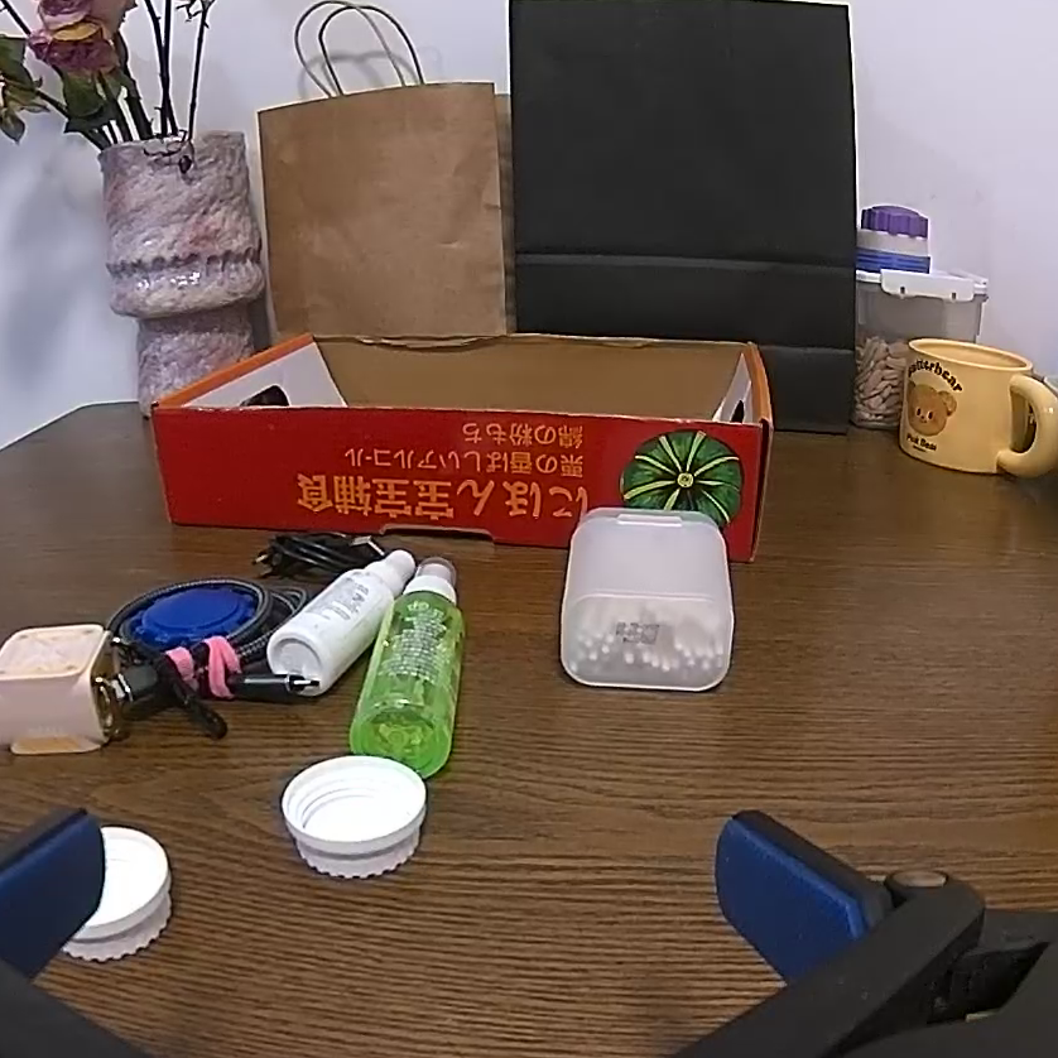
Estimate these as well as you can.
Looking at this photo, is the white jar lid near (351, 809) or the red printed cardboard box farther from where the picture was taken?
the red printed cardboard box
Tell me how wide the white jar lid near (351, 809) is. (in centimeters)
approximately 4.0 centimeters
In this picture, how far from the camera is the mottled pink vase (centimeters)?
approximately 67.9 centimeters
